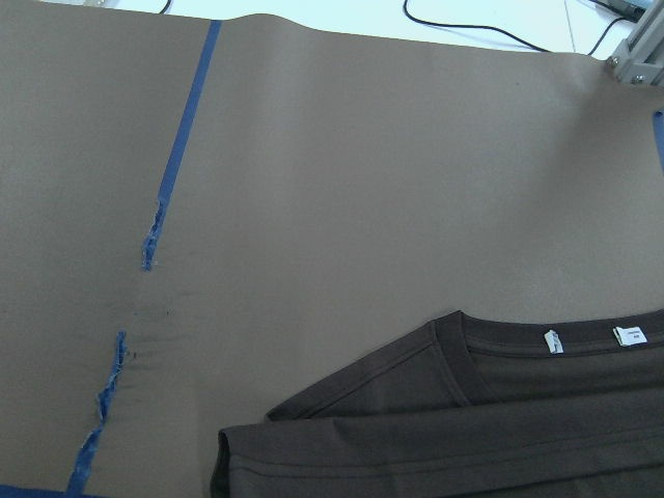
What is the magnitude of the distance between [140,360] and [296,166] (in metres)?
0.18

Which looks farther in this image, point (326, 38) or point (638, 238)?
point (326, 38)

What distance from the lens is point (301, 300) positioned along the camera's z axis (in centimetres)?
33.3

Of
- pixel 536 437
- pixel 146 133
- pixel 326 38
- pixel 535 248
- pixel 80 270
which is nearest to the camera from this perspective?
pixel 536 437

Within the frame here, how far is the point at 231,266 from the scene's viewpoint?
0.34 metres

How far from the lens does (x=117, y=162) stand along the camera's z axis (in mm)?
375

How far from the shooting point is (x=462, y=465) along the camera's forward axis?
289 mm

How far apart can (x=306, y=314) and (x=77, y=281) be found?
0.520ft

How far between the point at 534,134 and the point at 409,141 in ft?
0.36

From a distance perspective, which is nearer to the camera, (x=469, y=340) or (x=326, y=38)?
(x=469, y=340)

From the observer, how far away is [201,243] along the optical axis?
34.8cm

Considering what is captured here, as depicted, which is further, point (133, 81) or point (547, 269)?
point (133, 81)

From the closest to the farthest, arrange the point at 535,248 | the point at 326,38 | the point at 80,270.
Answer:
the point at 80,270 < the point at 535,248 < the point at 326,38

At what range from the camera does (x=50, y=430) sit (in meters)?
0.29

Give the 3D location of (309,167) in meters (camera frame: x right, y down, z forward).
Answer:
(-0.018, -0.067, 0.382)

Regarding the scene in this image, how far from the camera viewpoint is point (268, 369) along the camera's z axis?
1.019 feet

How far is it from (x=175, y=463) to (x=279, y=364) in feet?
0.27

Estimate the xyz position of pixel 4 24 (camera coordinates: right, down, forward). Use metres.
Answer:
(-0.298, -0.207, 0.435)

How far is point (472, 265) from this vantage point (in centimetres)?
35.1

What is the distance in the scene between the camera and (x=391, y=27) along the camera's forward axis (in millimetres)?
613

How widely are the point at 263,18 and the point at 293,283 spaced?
271mm

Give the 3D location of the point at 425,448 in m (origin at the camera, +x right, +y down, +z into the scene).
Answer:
(0.057, 0.119, 0.292)

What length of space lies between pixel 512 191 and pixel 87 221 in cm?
32.3
